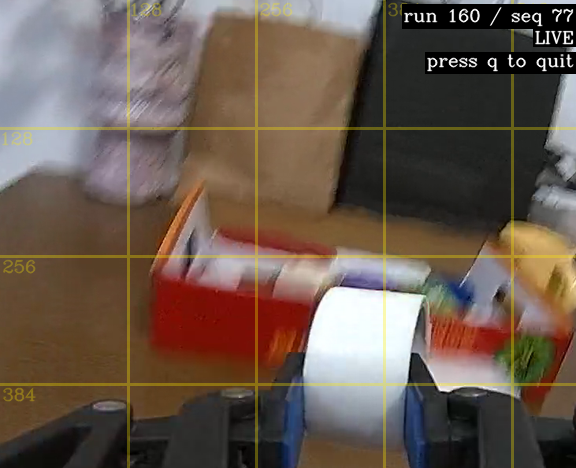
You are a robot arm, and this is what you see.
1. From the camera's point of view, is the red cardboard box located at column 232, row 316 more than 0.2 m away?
Yes.
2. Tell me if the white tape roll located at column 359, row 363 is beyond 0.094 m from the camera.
Yes.
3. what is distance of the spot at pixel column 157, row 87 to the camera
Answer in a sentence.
The estimated depth of the spot at pixel column 157, row 87 from the camera is 0.688 m.
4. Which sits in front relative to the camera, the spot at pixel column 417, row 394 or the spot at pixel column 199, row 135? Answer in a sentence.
Checking the spot at pixel column 417, row 394 against the spot at pixel column 199, row 135, the one with less depth is the spot at pixel column 417, row 394.
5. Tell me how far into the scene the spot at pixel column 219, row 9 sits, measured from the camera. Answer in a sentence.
Judging by eye, the spot at pixel column 219, row 9 is 0.741 m from the camera.
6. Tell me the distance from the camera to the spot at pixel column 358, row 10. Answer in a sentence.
Relative to the camera, the spot at pixel column 358, row 10 sits at a depth of 0.762 m.
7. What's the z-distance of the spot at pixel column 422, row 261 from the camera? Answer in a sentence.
The distance from the camera to the spot at pixel column 422, row 261 is 0.638 m.
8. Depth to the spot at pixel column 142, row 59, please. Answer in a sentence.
The distance between the lens and the spot at pixel column 142, row 59 is 0.667 m.
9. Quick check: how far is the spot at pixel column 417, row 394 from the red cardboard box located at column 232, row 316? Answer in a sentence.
The direct distance between the spot at pixel column 417, row 394 and the red cardboard box located at column 232, row 316 works out to 0.299 m.
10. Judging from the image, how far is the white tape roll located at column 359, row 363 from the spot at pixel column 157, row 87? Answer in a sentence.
The segment joining the white tape roll located at column 359, row 363 and the spot at pixel column 157, row 87 has a length of 0.619 m.
